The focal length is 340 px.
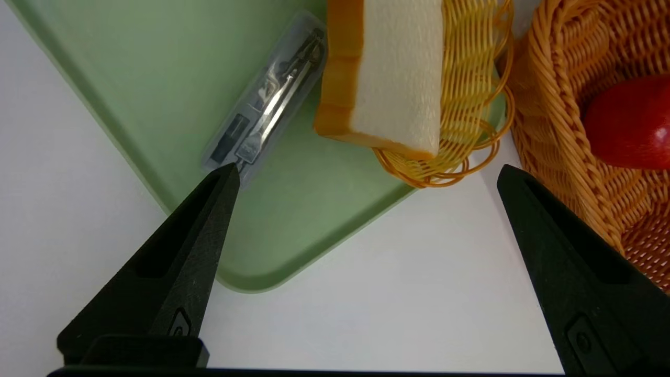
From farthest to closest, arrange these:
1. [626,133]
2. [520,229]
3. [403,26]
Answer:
[626,133] > [403,26] > [520,229]

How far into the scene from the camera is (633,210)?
0.352 metres

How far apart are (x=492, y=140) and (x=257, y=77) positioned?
6.64 inches

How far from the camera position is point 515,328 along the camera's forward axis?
34.1cm

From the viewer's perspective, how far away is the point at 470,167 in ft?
0.976

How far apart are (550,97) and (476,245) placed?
15.1cm

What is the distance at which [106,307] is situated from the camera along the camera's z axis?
65 mm

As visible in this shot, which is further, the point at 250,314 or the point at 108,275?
the point at 250,314

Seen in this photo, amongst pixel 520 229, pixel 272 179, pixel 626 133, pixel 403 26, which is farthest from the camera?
pixel 626 133

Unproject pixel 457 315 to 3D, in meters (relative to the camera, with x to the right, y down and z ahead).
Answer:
(0.112, 0.116, 0.315)

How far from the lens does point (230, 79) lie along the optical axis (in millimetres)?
224

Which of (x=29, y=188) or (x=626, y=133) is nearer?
(x=29, y=188)

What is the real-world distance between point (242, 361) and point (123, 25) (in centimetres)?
24.0

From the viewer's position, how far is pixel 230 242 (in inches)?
9.39

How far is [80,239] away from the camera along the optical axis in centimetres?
21.0

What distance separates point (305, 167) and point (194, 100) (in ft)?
0.280

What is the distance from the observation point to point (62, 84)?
0.197 meters

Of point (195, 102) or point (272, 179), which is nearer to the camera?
point (195, 102)

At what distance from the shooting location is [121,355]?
0.182 ft

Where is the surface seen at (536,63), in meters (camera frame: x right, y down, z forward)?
(0.120, -0.077, 0.202)

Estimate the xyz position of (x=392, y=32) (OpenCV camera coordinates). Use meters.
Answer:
(0.028, -0.081, 0.173)

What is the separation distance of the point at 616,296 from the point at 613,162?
28.5 centimetres

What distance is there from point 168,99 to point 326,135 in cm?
12.0
